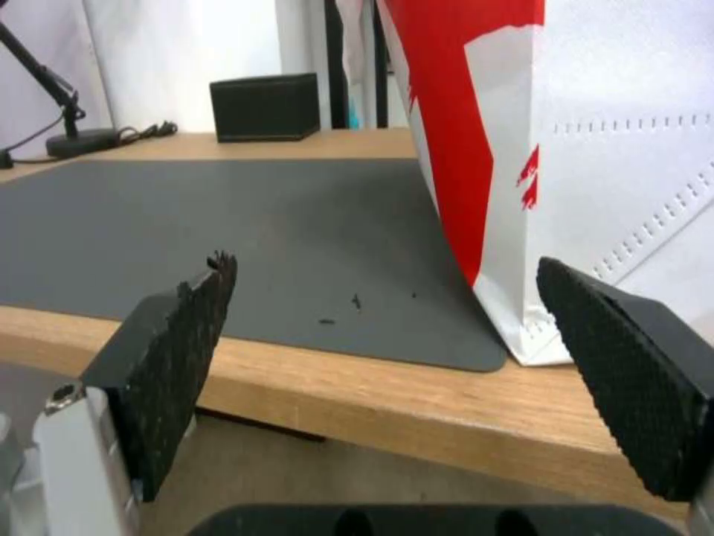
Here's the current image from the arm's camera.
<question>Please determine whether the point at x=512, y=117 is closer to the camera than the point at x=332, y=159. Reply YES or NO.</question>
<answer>YES</answer>
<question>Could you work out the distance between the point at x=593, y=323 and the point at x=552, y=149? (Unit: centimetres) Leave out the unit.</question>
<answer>13.0</answer>
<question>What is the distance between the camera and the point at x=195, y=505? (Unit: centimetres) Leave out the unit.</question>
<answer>114.3</answer>
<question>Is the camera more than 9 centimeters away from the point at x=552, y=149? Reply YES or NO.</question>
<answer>YES</answer>
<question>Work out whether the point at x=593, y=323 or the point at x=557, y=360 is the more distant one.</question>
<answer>point at x=557, y=360</answer>
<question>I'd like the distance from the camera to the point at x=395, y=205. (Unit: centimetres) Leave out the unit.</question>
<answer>43.5</answer>
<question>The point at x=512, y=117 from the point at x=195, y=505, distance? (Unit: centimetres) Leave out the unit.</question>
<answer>128.5</answer>
